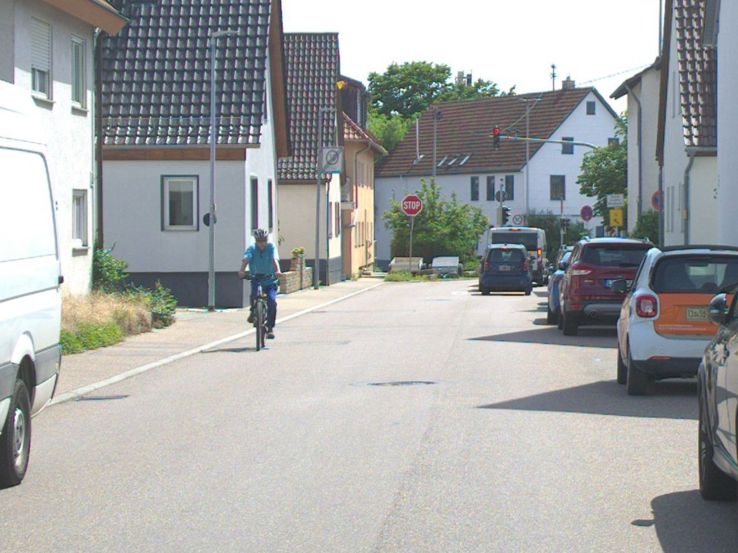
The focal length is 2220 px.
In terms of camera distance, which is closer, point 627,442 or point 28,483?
point 28,483

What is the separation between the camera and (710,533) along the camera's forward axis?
1175 centimetres

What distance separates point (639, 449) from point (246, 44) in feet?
130

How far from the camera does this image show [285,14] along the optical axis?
55.8 meters

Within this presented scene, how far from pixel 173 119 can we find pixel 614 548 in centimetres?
4348

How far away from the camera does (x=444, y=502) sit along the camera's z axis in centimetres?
1311

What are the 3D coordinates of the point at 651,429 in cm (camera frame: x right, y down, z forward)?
(236, 127, 1845)

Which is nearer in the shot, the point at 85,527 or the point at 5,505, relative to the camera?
the point at 85,527

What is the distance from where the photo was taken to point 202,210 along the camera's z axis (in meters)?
54.1

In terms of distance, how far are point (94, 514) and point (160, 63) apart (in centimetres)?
4282

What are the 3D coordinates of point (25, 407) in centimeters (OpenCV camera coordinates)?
(-215, 82, 1399)

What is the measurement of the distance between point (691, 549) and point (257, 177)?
1697 inches

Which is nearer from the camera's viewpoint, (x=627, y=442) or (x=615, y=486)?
(x=615, y=486)

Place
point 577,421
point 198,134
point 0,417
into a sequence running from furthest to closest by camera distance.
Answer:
point 198,134 → point 577,421 → point 0,417

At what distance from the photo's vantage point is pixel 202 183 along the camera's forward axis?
5404cm

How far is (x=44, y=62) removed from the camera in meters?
34.7

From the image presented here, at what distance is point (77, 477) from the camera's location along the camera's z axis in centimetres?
1497

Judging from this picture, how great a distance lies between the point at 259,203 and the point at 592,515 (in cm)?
4142

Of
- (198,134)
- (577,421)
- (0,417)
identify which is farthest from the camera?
(198,134)

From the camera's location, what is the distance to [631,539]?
37.5 feet

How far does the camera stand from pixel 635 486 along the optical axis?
45.9 feet

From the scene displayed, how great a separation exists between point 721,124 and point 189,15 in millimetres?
13730

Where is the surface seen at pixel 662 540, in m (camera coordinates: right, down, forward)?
(1.51, 1.35, 11.36)
